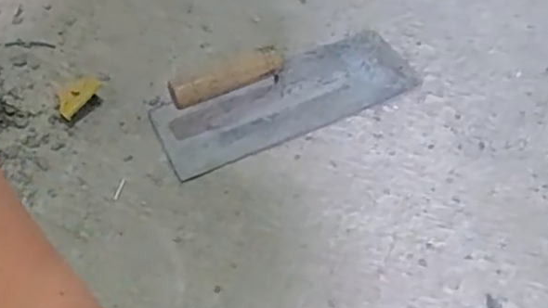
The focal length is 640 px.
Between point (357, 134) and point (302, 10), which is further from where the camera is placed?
point (302, 10)

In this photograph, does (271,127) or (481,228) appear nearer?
(481,228)

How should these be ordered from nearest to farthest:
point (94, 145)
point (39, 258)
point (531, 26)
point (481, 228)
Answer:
point (39, 258)
point (481, 228)
point (94, 145)
point (531, 26)

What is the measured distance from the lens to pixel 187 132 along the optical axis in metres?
0.67

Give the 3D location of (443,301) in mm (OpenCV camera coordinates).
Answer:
(142, 124, 551)

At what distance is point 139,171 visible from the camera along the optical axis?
2.086ft

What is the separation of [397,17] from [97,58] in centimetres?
35.7

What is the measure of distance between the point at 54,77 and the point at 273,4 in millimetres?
281

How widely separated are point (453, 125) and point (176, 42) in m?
0.33

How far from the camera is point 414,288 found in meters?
0.56

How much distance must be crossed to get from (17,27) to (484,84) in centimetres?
54.8

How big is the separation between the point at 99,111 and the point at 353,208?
28.9cm

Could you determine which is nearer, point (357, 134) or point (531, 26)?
point (357, 134)

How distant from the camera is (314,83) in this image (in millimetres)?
707

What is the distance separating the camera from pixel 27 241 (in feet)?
0.85

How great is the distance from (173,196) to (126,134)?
97 mm

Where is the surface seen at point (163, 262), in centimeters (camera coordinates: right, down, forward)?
(-10.1, 9.8, 57.5)

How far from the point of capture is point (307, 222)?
1.962ft

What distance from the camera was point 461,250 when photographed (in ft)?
1.90

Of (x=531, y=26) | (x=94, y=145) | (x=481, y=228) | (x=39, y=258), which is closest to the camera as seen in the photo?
(x=39, y=258)

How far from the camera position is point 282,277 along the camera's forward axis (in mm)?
565

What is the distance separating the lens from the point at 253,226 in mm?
600

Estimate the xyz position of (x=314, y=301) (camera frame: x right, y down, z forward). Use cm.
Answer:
(3.4, 12.6, 55.0)
